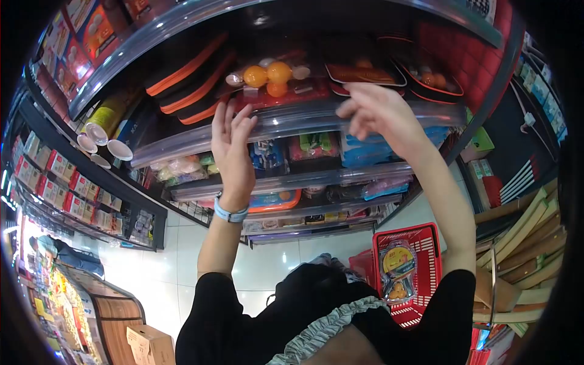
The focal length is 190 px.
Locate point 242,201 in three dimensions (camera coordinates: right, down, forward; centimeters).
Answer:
(-6.8, 3.2, 28.4)

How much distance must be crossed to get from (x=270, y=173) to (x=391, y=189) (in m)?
0.506

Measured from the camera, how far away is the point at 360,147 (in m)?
0.441

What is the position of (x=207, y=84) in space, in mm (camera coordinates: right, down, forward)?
(-142, -174, 282)

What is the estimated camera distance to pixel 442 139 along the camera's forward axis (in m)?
0.390

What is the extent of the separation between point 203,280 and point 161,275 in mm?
1733

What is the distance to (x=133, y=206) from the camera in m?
1.255

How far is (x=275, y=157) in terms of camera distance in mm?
567

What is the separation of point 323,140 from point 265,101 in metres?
0.226

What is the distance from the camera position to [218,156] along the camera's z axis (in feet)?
0.832

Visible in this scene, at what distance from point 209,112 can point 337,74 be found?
255mm

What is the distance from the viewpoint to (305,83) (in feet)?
1.043

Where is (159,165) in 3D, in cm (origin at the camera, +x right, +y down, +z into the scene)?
(-39.6, -4.9, 48.8)

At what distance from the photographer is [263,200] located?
703 millimetres

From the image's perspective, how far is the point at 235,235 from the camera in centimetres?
31.5

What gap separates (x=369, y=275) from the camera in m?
0.848
